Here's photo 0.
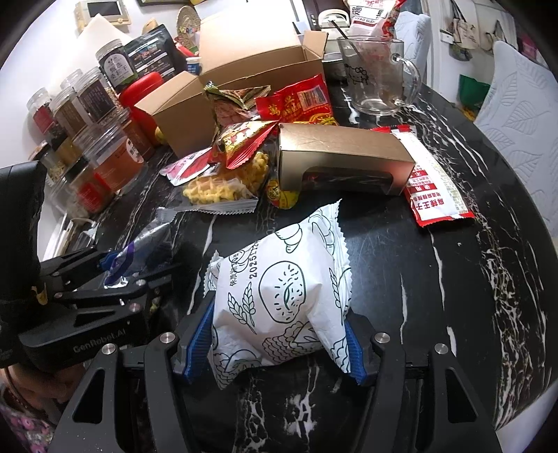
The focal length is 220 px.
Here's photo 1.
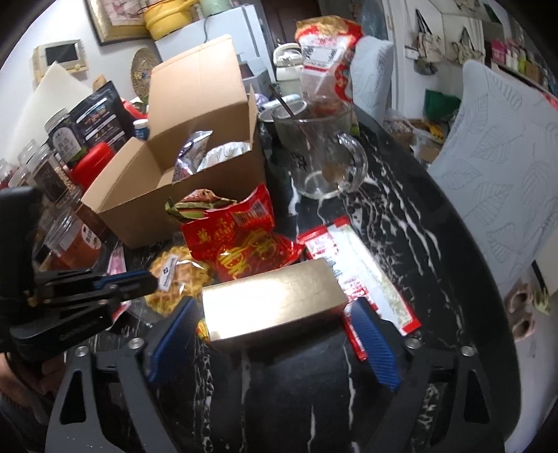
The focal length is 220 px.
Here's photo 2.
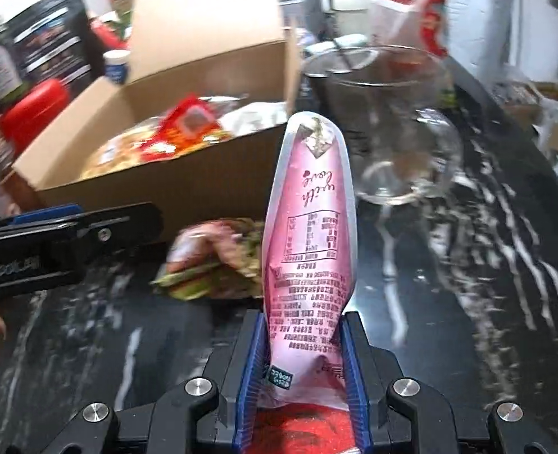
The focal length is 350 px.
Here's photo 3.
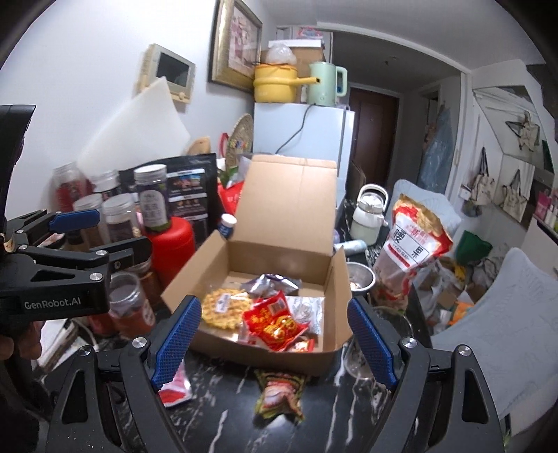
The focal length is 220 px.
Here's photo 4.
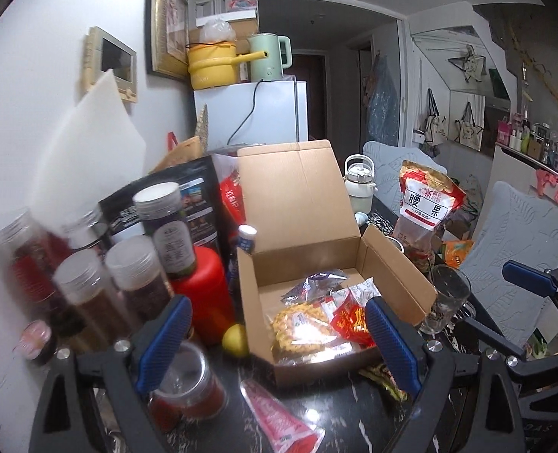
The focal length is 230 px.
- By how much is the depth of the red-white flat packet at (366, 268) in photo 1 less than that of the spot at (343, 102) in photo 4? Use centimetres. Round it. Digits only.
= 291
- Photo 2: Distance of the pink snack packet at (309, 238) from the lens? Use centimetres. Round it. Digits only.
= 12
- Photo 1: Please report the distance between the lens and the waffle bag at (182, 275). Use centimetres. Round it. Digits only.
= 20
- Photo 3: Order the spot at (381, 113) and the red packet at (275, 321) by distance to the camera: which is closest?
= red packet at (275, 321)
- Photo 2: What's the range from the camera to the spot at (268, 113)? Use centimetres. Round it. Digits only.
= 33
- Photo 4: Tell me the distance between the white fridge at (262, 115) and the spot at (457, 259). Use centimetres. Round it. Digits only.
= 150
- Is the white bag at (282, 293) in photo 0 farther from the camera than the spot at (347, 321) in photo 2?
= no
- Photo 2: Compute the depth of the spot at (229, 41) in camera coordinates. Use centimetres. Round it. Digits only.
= 40
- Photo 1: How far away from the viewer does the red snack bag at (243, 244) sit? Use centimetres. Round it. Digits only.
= 19
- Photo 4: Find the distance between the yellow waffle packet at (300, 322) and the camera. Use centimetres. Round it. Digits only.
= 32
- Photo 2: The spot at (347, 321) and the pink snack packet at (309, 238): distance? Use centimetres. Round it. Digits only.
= 3
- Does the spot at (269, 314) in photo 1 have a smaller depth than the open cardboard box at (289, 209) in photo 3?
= yes
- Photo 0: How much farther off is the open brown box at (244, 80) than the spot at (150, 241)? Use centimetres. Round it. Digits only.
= 6
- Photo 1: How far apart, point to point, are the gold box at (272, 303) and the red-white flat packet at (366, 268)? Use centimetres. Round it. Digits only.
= 9
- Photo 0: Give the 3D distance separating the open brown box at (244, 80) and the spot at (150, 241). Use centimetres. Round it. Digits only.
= 20
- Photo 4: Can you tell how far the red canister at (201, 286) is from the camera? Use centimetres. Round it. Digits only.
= 29
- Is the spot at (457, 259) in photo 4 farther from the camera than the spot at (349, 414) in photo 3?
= yes
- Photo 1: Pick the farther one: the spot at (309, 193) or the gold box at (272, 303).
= spot at (309, 193)
